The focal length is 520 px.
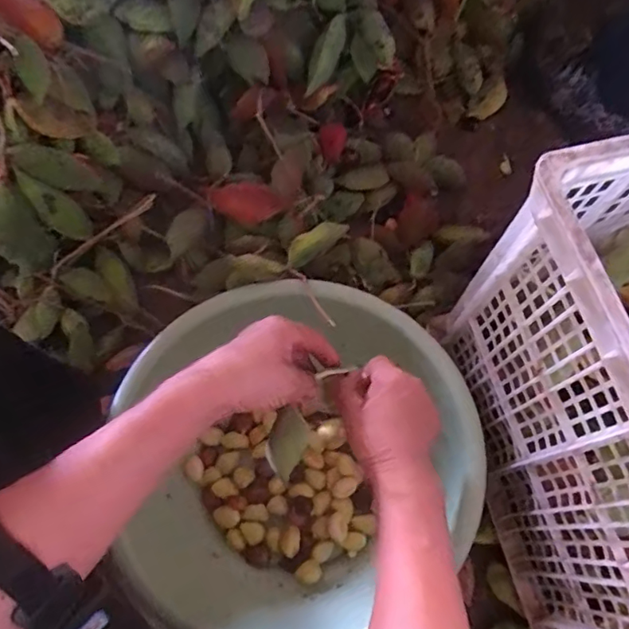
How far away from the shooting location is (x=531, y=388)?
1.517 feet

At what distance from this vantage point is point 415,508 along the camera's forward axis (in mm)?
348

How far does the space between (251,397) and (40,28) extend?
461mm

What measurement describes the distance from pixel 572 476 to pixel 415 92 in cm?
56.7

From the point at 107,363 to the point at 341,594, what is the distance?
392mm

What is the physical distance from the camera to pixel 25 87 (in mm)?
578

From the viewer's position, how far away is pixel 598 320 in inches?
14.00

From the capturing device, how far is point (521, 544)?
0.53 metres

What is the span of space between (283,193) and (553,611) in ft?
1.75

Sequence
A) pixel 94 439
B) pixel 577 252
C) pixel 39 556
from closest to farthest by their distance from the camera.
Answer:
pixel 39 556
pixel 94 439
pixel 577 252

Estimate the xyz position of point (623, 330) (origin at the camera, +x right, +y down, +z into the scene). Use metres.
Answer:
(0.198, 0.012, 0.335)

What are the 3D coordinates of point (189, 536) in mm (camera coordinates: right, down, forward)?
(-142, 254, 569)

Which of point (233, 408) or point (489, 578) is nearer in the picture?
point (233, 408)

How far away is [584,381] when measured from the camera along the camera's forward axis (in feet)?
1.27

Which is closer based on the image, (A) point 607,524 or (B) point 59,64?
(A) point 607,524

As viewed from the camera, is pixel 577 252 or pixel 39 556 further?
pixel 577 252

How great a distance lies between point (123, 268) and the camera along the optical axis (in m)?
0.69

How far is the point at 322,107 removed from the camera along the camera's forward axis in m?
0.72

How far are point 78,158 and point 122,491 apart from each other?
0.46m

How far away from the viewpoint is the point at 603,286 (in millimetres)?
344

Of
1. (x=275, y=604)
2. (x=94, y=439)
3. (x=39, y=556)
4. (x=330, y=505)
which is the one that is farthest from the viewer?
(x=330, y=505)

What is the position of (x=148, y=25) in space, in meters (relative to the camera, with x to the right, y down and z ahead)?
(-0.188, -0.320, 0.640)

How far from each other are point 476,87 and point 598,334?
0.54m
